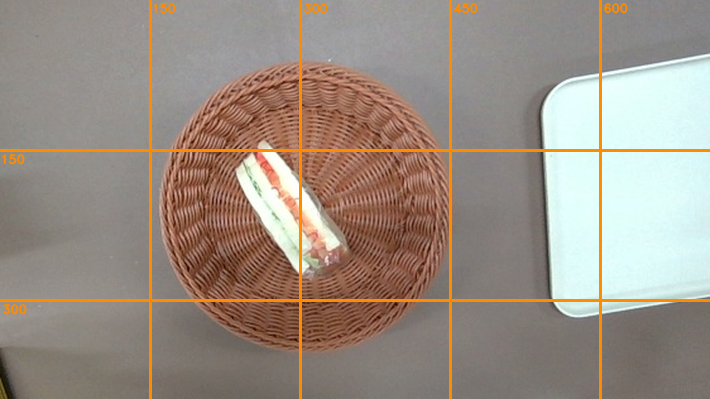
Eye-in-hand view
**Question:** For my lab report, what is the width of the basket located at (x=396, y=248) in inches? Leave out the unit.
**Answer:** 11.5

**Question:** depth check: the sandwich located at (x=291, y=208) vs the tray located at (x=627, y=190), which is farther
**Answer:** tray

